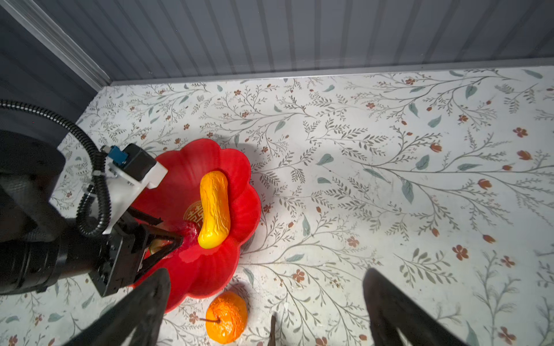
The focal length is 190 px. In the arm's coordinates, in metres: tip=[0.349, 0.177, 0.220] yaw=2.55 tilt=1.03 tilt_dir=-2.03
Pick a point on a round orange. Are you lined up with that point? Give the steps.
Round orange: pixel (228, 310)
Where the gripper would land, going straight down: (297, 289)
Error right in the picture ≈ -0.086 m
Error up in the picture ≈ -0.021 m
Picture right, in the arm's axes = (cos(yaw), sin(yaw)) = (cos(2.55), sin(2.55)) = (-0.830, 0.558)
Picture up, in the arm's axes = (-sin(yaw), cos(yaw)) = (-0.558, -0.830)
Move = error right × picture right + error up × picture up = -0.086 × (-0.830, 0.558) + (-0.021) × (-0.558, -0.830) = (0.083, -0.031) m
Goal = tip + move = (0.349, 0.177) + (0.083, -0.031) = (0.432, 0.146) m
Distance to move = √(0.083² + (-0.031)²) = 0.089 m
Lined up (within 0.02 m)? 0.089 ≥ 0.02, so no
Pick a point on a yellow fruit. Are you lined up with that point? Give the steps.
Yellow fruit: pixel (216, 226)
Where the gripper would land, going straight down: (297, 289)
Error right in the picture ≈ -0.110 m
Error up in the picture ≈ 0.076 m
Picture right, in the arm's axes = (cos(yaw), sin(yaw)) = (cos(2.55), sin(2.55)) = (-0.830, 0.558)
Picture up, in the arm's axes = (-sin(yaw), cos(yaw)) = (-0.558, -0.830)
Move = error right × picture right + error up × picture up = -0.110 × (-0.830, 0.558) + 0.076 × (-0.558, -0.830) = (0.049, -0.124) m
Goal = tip + move = (0.349, 0.177) + (0.049, -0.124) = (0.398, 0.053) m
Distance to move = √(0.049² + (-0.124)²) = 0.133 m
Lined up (within 0.02 m)? 0.133 ≥ 0.02, so no
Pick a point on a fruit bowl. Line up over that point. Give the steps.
Fruit bowl: pixel (200, 269)
Where the gripper would land, going straight down: (297, 289)
Error right in the picture ≈ -0.142 m
Error up in the picture ≈ 0.025 m
Picture right, in the arm's axes = (cos(yaw), sin(yaw)) = (cos(2.55), sin(2.55)) = (-0.830, 0.558)
Picture up, in the arm's axes = (-sin(yaw), cos(yaw)) = (-0.558, -0.830)
Move = error right × picture right + error up × picture up = -0.142 × (-0.830, 0.558) + 0.025 × (-0.558, -0.830) = (0.104, -0.100) m
Goal = tip + move = (0.349, 0.177) + (0.104, -0.100) = (0.453, 0.077) m
Distance to move = √(0.104² + (-0.100)²) = 0.144 m
Lined up already (within 0.02 m)? 0.144 ≥ 0.02, so no
